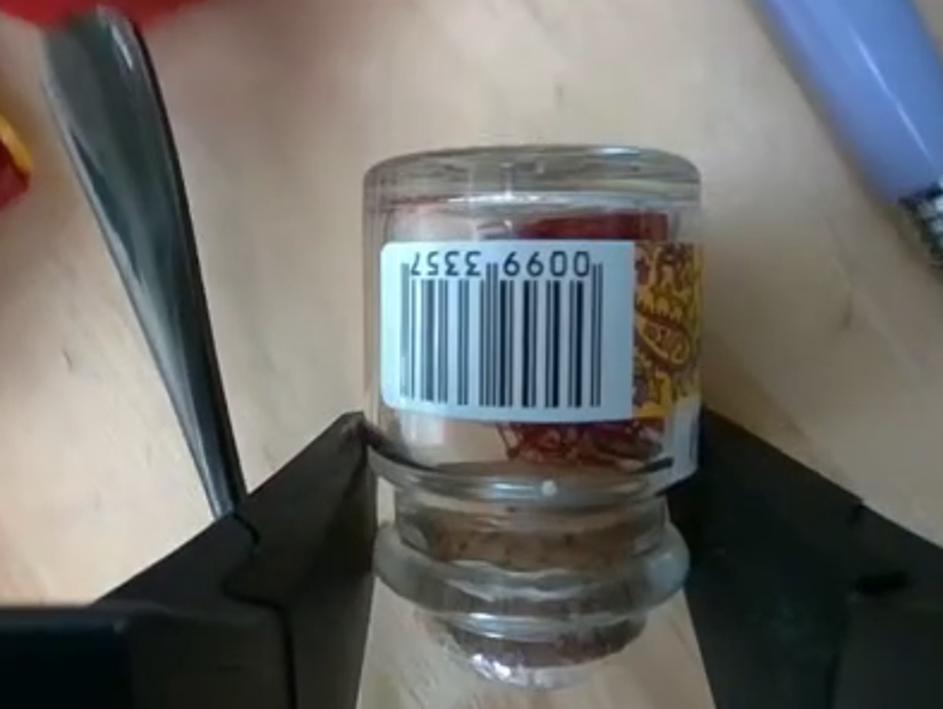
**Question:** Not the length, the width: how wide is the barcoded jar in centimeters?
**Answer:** 3.6 cm

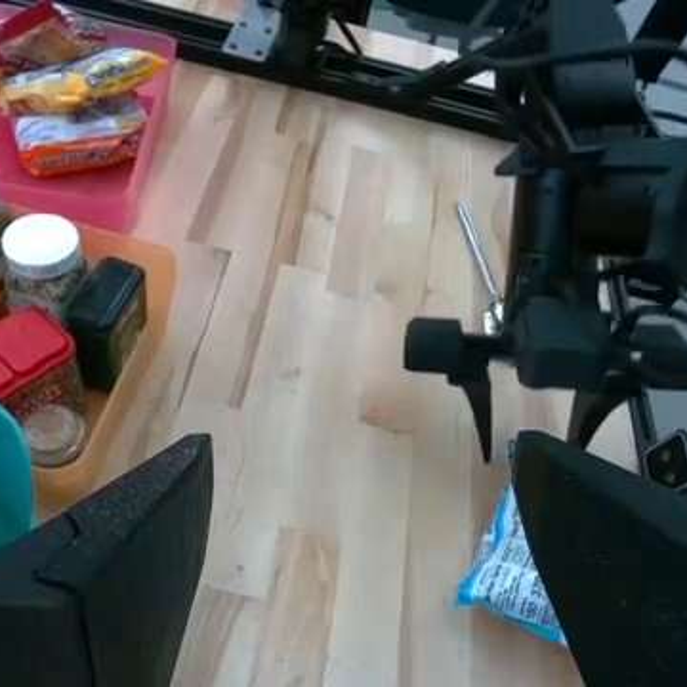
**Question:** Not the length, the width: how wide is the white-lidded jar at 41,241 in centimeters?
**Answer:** 4.4 cm

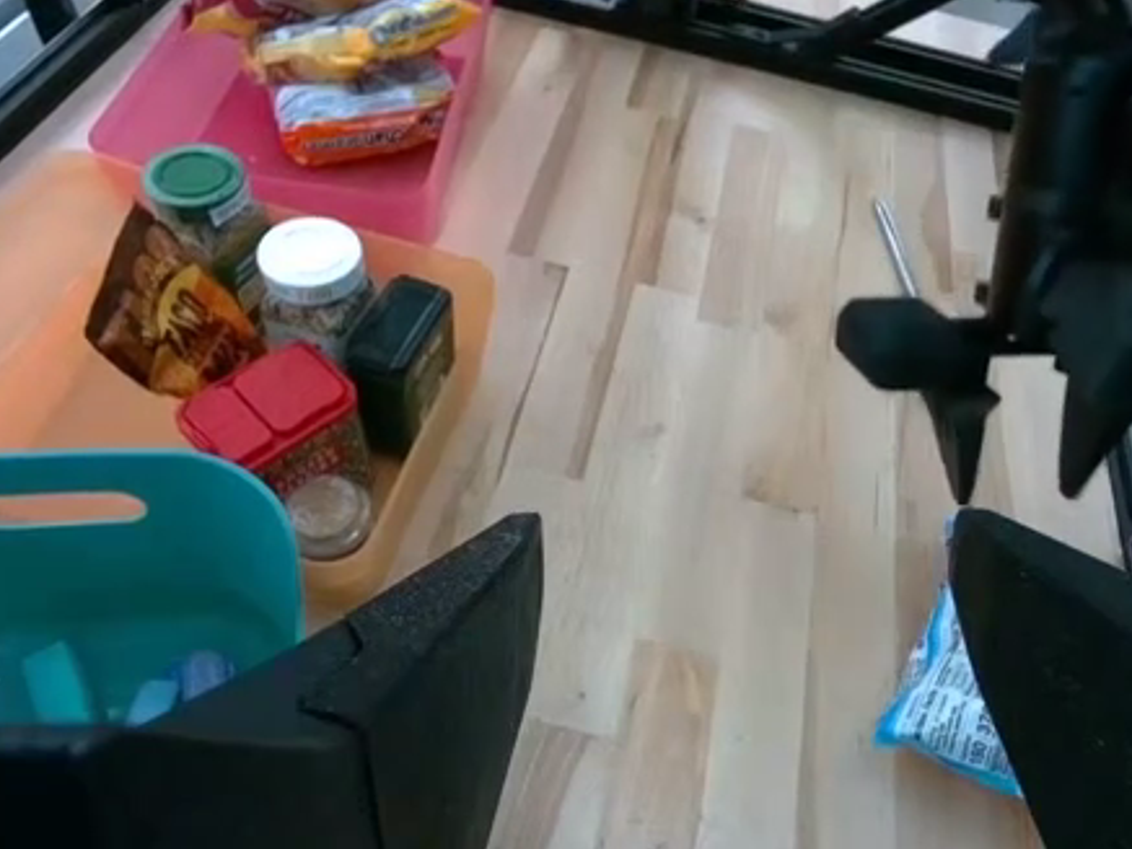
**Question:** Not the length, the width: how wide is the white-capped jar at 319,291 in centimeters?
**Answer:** 4.5 cm

